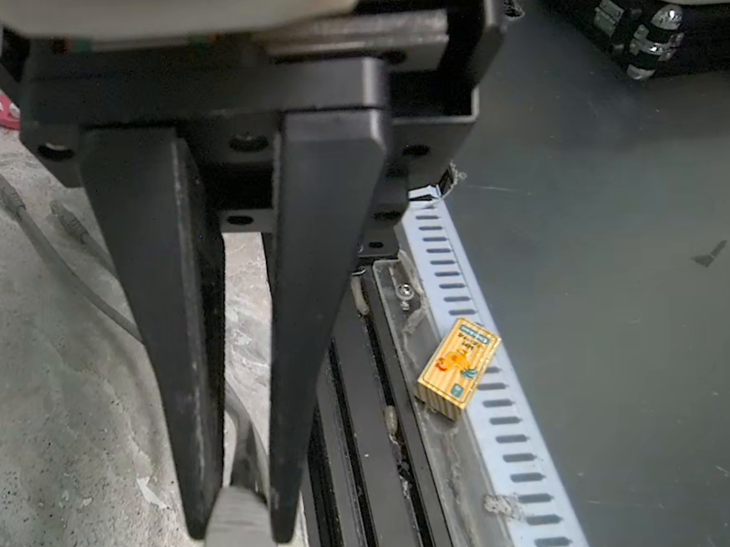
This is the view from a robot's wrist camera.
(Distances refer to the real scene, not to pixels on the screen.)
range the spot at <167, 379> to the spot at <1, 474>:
10.0 in
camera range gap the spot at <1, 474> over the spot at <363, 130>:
6.7 in
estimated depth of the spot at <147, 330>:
4.1 in
